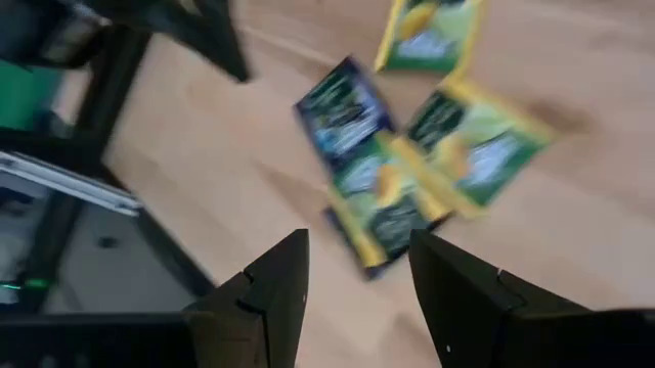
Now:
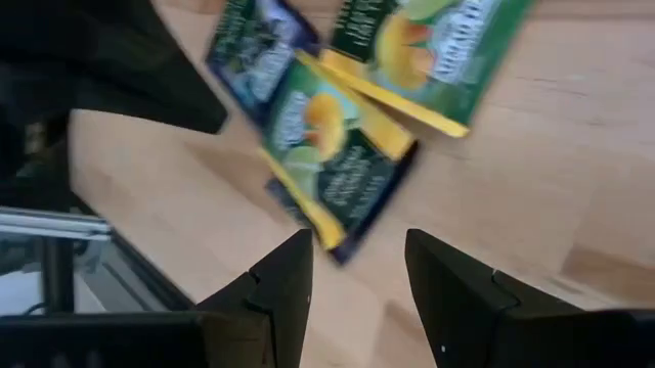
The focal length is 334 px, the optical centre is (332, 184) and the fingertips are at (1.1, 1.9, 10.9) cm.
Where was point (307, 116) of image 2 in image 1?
[375, 175]
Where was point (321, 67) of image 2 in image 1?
[393, 148]
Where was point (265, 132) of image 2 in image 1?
[337, 175]
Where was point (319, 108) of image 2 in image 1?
[385, 173]
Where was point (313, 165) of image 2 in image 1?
[370, 208]
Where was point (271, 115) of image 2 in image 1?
[346, 165]
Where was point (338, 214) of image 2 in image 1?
[382, 244]
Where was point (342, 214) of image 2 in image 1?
[387, 245]
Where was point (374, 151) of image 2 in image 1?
[419, 212]
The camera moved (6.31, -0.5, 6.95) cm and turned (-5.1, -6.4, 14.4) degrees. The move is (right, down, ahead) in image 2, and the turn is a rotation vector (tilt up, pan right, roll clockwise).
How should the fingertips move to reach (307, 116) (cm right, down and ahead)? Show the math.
In image 1: (375, 175)
Lens distortion: small
With the camera's turn undone = (375, 175) rotated by (5.1, 6.4, -14.4) degrees = (406, 129)
Disparity in x = 406 − 307 = 99 px
Pixels from centre = 406 − 332 = 74 px
Depth = (focal length × move right − pixels from centre × move ahead) ÷ disparity = (334 × 6.31 − 74 × 6.95) ÷ 99 = (2107.54 − 514.3) ÷ 99 = 1593.24 ÷ 99 = 16.1 cm
Right of the camera = (x − centre x) × depth ÷ focal length = (307 − 332) × 16.1 ÷ 334 = -1.2 cm
Down from the camera = (y − centre y) × depth ÷ focal length = (116 − 184) × 16.1 ÷ 334 = -3.3 cm
From the fingertips = (right, down, depth) − fingertips = (-1.2, -3.3, 16.1) − (1.1, 1.9, 10.9) = (-2.3, -5.2, 5.2) cm
Between the fingers? no
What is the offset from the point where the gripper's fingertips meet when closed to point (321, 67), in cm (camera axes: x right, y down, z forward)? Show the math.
In image 1: (393, 148)
Lens distortion: small
With the camera's turn undone = (393, 148) rotated by (5.1, 6.4, -14.4) degrees = (418, 97)
Disparity in x = 418 − 321 = 97 px
Pixels from centre = 418 − 332 = 86 px
Depth = (focal length × move right − pixels from centre × move ahead) ÷ disparity = (334 × 6.31 − 86 × 6.95) ÷ 97 = (2107.54 − 597.7) ÷ 97 = 1509.84 ÷ 97 = 15.6 cm
Right of the camera = (x − centre x) × depth ÷ focal length = (321 − 332) × 15.6 ÷ 334 = -0.5 cm
Down from the camera = (y − centre y) × depth ÷ focal length = (67 − 184) × 15.6 ÷ 334 = -5.5 cm
From the fingertips = (right, down, depth) − fingertips = (-0.5, -5.5, 15.6) − (1.1, 1.9, 10.9) = (-1.6, -7.4, 4.7) cm
Between the fingers? no
